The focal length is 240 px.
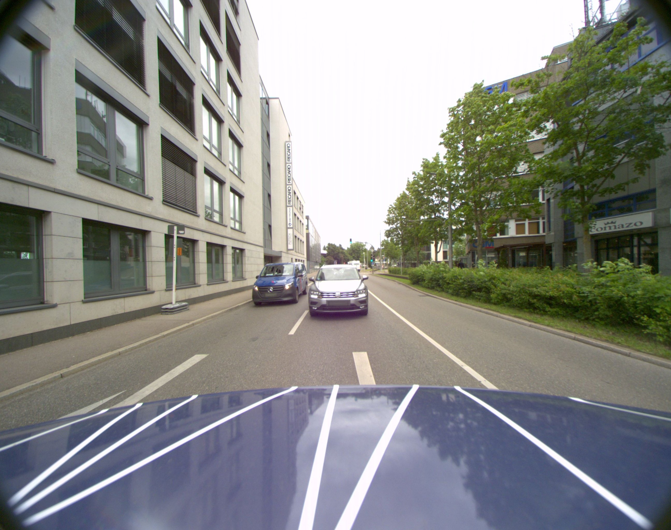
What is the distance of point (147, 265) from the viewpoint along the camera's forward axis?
7.72 meters

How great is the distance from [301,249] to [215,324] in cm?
3288

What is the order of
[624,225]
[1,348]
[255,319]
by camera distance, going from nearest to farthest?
1. [1,348]
2. [255,319]
3. [624,225]

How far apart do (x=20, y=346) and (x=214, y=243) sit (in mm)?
7773

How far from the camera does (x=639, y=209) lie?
475 inches

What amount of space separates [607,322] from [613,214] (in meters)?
13.5

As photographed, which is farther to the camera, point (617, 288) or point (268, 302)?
point (268, 302)

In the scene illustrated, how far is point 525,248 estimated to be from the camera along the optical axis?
25.1 m

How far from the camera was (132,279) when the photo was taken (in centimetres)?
800

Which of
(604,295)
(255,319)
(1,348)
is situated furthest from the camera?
(255,319)

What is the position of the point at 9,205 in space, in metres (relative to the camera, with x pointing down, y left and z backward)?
(-1.17, 6.14, -4.42)

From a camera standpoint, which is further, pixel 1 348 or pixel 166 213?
pixel 166 213

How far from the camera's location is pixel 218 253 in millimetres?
12984

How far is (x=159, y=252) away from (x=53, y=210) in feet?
10.2

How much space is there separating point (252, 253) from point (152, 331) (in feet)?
36.0

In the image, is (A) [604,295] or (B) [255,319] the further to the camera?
(B) [255,319]

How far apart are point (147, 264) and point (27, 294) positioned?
2.92 metres

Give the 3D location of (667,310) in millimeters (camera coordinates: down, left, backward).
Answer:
(736, -5694, -4059)

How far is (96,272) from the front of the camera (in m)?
6.24

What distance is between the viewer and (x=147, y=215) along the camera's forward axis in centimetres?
769

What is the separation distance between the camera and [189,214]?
1000 cm

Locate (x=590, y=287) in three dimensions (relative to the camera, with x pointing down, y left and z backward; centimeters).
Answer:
(44, -577, -536)

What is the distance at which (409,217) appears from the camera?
3484cm
